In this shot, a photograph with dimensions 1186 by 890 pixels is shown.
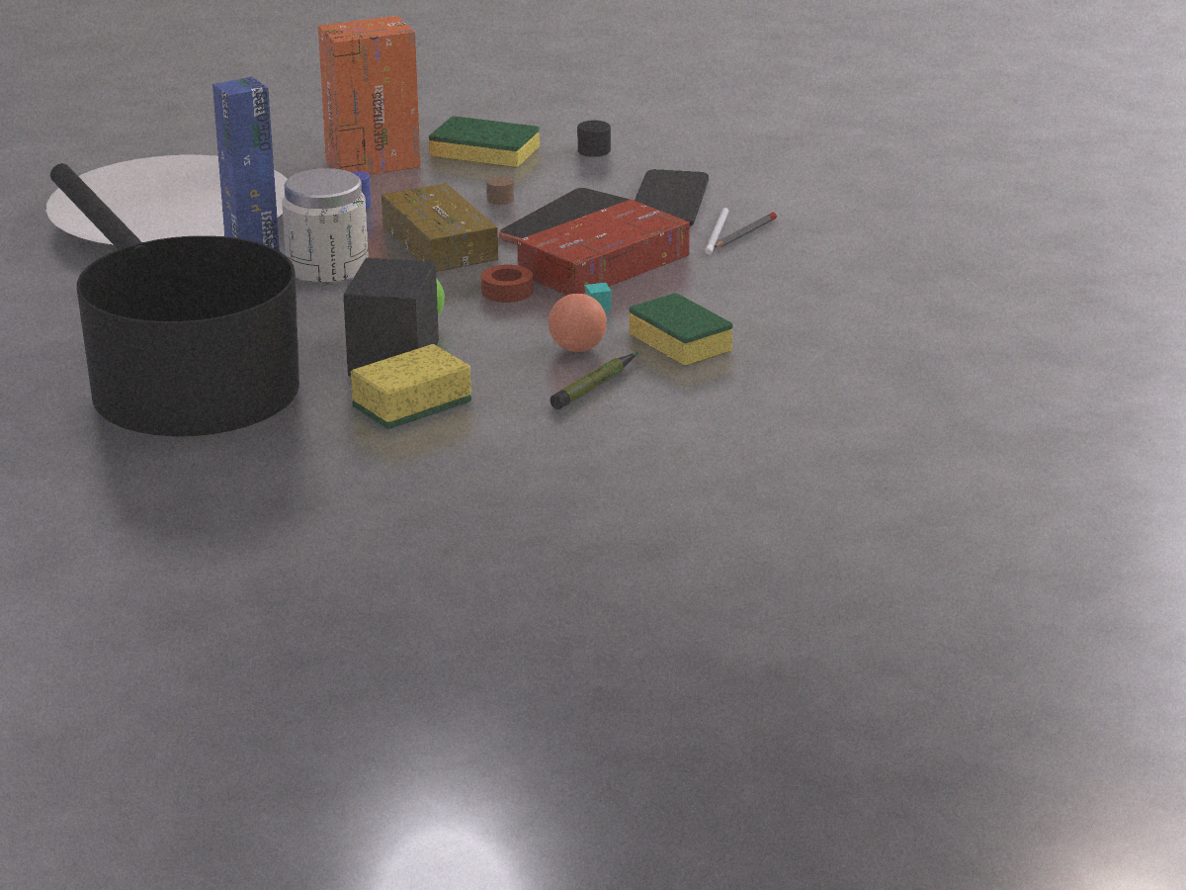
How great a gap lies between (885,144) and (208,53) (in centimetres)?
90.8

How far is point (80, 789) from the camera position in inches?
70.16

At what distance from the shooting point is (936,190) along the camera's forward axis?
279.3 cm

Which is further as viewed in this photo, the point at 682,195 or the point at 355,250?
the point at 682,195

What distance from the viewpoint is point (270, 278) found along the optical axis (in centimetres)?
237.7

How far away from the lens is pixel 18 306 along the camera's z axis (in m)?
2.527

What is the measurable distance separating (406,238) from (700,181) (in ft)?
1.188

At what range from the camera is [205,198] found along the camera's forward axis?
2.773 meters

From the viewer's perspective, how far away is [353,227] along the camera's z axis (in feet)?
8.365

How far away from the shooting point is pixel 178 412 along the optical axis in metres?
2.258

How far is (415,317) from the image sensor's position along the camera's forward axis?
2338mm

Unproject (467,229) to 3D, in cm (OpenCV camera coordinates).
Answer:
(-13.0, -22.4, 259.9)

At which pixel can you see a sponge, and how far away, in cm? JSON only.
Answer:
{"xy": [410, 386], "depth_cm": 227.6}

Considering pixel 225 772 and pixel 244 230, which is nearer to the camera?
pixel 225 772

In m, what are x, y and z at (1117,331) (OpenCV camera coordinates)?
(0.517, -0.112, 2.458)

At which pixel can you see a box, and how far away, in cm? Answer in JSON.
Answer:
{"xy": [370, 95], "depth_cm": 280.2}

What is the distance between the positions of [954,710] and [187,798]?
0.569m

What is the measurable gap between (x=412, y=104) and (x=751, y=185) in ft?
1.296

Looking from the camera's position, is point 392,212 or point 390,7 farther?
point 390,7
